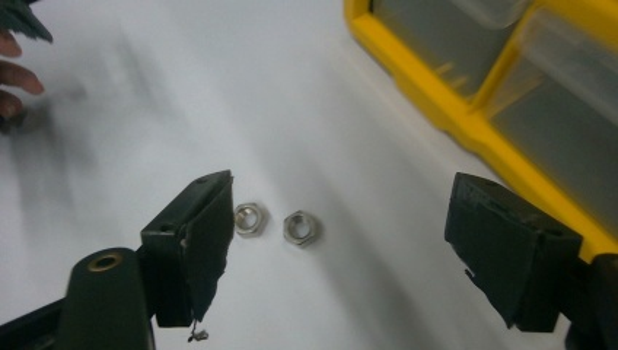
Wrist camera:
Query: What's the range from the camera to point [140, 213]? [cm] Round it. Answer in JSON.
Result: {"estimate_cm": 23}
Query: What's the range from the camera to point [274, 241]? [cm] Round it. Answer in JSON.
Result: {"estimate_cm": 21}
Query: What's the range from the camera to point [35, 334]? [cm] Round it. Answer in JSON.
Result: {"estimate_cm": 6}
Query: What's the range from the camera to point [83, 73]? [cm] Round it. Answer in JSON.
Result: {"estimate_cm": 30}
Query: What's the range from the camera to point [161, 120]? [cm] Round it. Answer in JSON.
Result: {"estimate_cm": 26}
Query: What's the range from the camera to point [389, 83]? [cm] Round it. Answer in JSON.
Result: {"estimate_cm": 26}
